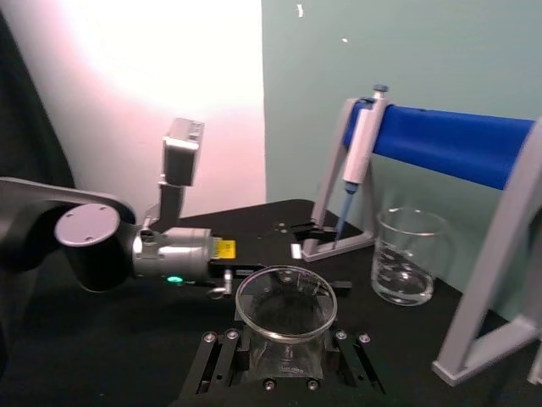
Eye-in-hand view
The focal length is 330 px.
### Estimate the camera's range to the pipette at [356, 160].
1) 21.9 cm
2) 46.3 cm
2) 46.3 cm

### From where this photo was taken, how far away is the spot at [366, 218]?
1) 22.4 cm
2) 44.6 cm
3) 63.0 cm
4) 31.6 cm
3) 63.0 cm

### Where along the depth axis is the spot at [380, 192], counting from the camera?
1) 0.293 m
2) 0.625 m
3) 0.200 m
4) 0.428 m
2) 0.625 m

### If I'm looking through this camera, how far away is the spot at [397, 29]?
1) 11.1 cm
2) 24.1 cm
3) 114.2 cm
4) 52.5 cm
4) 52.5 cm

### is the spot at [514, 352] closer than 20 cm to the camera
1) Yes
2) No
2) No

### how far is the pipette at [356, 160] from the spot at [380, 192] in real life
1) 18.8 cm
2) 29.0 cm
1) 18.8 cm

